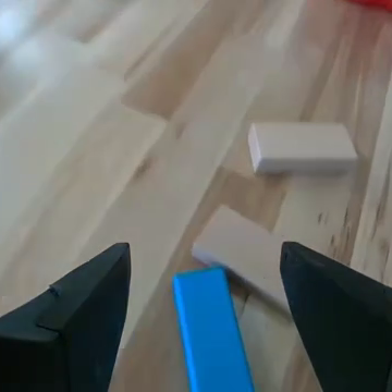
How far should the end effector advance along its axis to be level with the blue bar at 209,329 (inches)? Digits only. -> 1.2
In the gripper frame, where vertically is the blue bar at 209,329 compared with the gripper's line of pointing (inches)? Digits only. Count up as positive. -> -2.0
